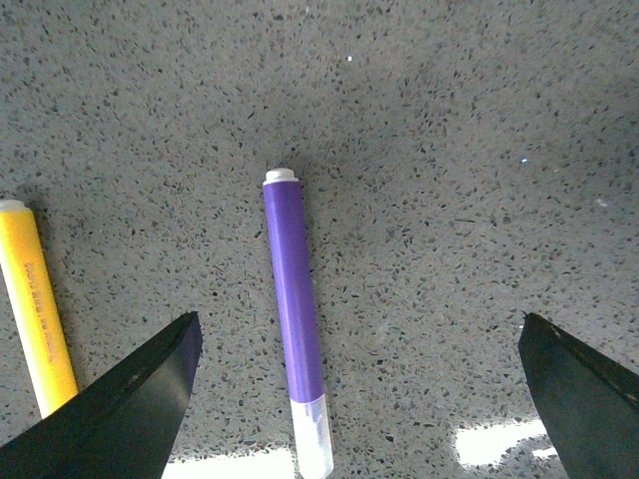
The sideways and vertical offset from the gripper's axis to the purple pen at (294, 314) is 19 mm to the left and 38 mm down.
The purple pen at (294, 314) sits 66 mm from the gripper's fingertips.
